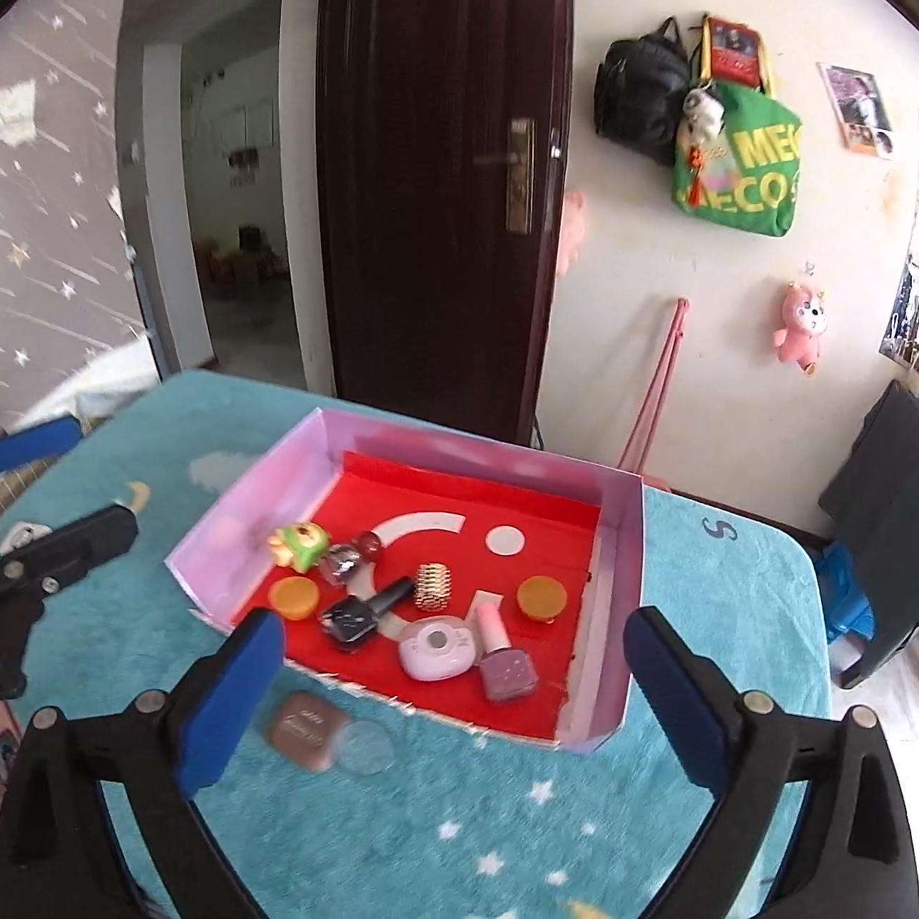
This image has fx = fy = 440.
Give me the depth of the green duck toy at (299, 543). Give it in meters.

That's 0.321 m.

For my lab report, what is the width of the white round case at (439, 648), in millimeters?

Maybe 51 mm.

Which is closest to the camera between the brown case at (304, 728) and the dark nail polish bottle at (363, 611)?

The brown case is closest.

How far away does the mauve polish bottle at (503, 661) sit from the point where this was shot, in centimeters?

That's 26.6 cm.

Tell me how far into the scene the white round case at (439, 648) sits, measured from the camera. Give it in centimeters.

I'd estimate 26.9 cm.

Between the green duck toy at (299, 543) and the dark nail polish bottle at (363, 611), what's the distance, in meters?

That's roughly 0.077 m.

